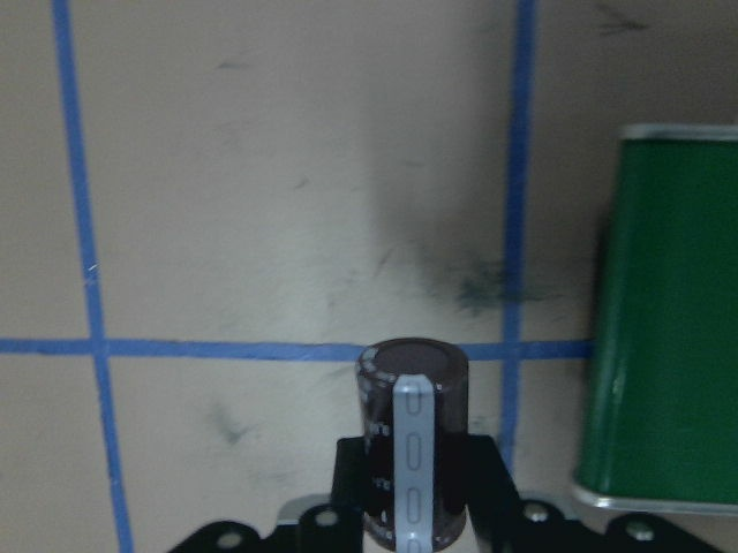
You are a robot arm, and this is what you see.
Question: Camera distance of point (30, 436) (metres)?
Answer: roughly 0.337 metres

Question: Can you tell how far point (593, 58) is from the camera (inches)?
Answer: roughly 10.3 inches

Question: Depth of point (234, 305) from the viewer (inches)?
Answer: roughly 12.1 inches

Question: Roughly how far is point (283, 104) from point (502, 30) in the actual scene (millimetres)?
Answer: roughly 116 millimetres

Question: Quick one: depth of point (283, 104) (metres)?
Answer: roughly 0.280 metres

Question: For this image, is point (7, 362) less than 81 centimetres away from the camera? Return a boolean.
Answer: true

